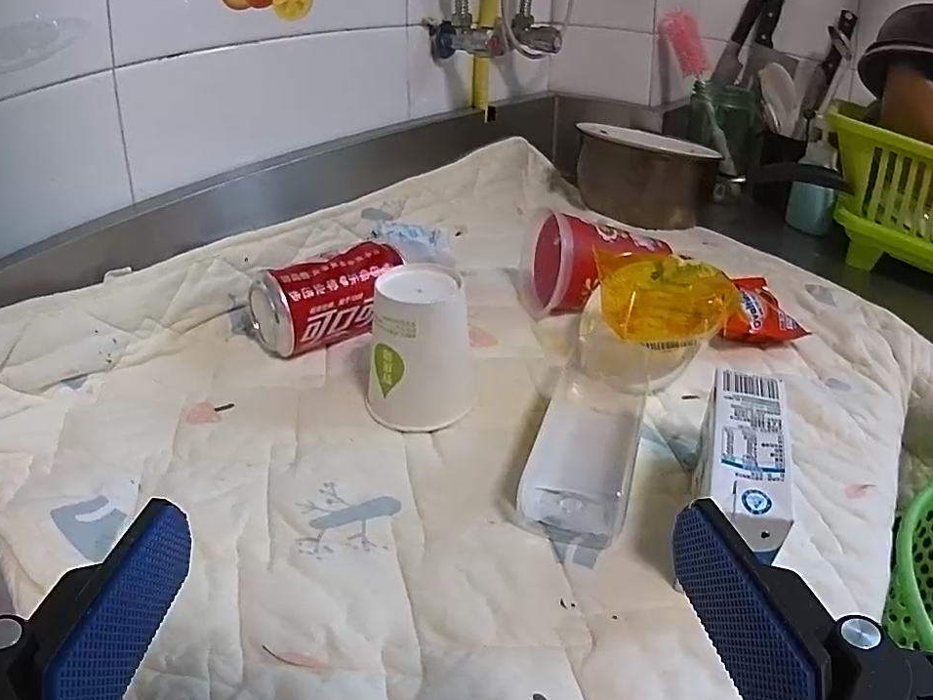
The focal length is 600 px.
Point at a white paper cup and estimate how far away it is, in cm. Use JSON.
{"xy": [422, 350], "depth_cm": 34.2}
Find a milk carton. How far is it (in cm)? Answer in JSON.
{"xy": [749, 457], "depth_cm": 24.6}
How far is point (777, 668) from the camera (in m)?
0.065
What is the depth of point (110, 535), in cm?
27.2
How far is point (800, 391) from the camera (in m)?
0.375
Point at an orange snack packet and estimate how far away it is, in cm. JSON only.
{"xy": [763, 310], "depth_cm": 42.3}
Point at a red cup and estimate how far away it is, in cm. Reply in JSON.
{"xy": [573, 262], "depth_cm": 43.8}
